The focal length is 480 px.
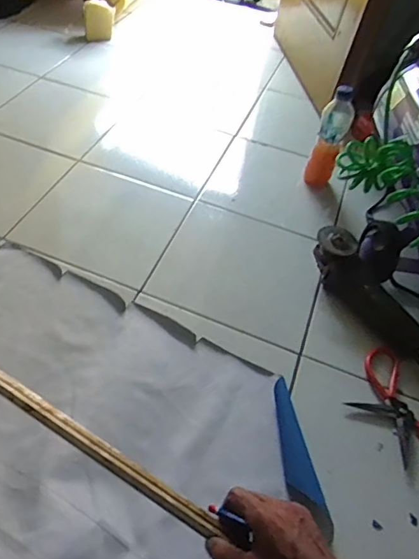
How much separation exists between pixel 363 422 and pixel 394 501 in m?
0.109

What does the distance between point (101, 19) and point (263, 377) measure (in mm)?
1174

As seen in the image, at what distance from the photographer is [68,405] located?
693 mm

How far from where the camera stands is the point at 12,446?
628mm

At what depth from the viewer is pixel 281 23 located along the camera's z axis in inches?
61.40

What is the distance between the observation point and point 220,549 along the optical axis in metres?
0.475

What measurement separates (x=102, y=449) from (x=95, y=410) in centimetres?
17.6

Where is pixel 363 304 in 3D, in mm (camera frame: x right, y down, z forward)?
(260, 42, 872)

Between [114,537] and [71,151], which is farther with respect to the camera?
[71,151]

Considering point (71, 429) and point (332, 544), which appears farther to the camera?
point (332, 544)

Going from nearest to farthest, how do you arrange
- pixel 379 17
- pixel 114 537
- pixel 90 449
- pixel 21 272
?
pixel 90 449 < pixel 114 537 < pixel 21 272 < pixel 379 17

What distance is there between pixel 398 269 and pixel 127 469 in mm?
653

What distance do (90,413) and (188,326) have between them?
0.713 feet

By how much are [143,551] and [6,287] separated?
481 mm

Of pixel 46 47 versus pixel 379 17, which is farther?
pixel 46 47

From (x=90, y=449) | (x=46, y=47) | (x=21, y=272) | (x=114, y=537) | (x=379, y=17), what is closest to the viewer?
(x=90, y=449)

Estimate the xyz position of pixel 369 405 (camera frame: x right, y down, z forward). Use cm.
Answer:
(23.7, 18.9, 76.5)

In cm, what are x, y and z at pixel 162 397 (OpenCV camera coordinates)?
(-7.5, 17.7, 72.1)

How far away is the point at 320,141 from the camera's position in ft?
3.484

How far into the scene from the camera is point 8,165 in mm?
1119

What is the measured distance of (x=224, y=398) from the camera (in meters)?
0.739

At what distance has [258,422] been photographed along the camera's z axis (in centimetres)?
71.7

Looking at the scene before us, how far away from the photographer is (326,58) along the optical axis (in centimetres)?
124.3
